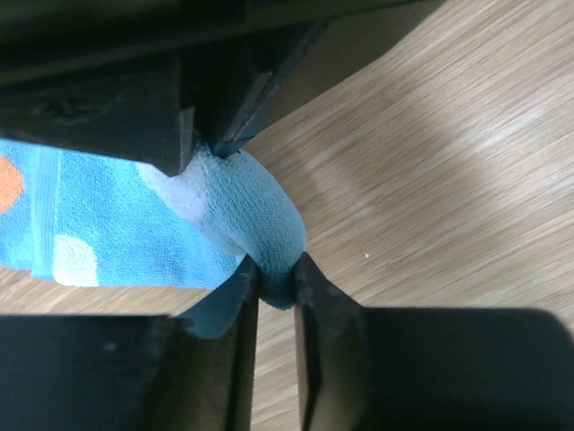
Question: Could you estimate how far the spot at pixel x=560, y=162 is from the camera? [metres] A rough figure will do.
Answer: It's about 0.15 m away.

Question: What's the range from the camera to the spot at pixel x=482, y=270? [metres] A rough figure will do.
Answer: Somewhere near 0.16 m.

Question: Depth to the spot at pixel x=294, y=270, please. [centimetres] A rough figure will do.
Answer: Looks like 12 cm.

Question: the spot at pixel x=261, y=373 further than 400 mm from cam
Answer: no

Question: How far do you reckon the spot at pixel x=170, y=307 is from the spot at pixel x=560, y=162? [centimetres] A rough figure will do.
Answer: roughly 20 cm

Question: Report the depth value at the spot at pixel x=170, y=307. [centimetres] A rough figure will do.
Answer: It's roughly 20 cm from the lens.

